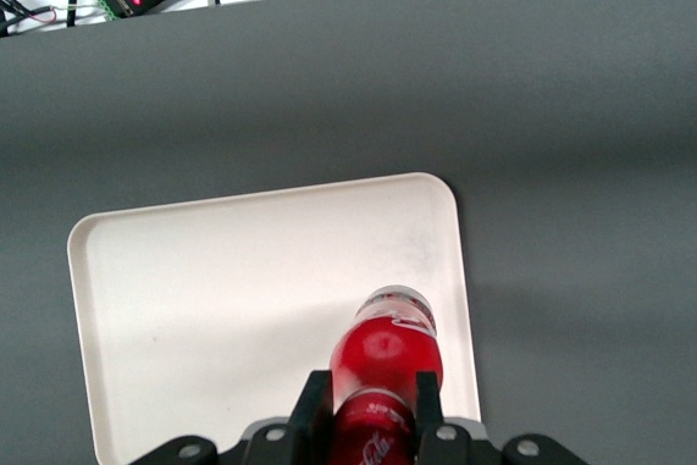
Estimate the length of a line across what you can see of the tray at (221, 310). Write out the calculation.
Actual span ≈ 38.4 cm
Opposite edges: (81, 346), (465, 293)
Apparent span = √((465 - 81)² + (346 - 293)²) = 388 px
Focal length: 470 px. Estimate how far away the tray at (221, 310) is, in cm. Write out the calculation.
Depth = focal length × actual span / apparent span = 470 × 38.4 / 388 = 46.5 cm
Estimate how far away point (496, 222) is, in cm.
43.9
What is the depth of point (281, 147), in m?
0.45
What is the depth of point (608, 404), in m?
0.44
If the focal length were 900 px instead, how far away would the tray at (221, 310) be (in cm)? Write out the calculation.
Depth = focal length × actual span / apparent span = 900 × 38.4 / 388 = 89.1 cm
